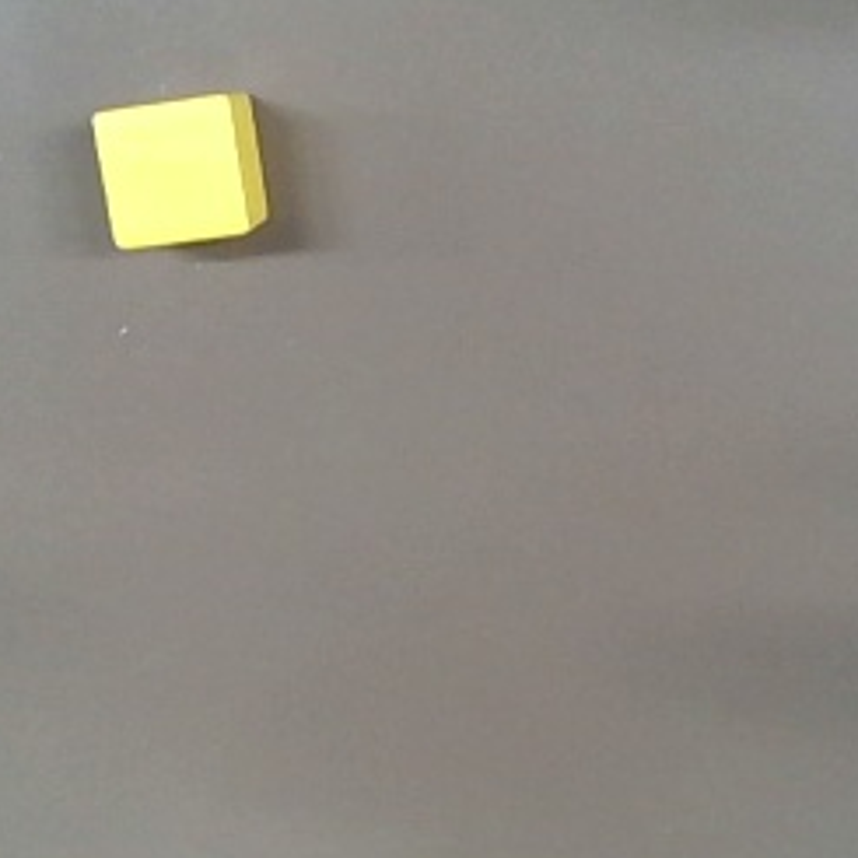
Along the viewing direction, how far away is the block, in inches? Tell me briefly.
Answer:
18.7 in from the camera.
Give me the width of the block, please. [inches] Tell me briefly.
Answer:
Maybe 2.3 in.
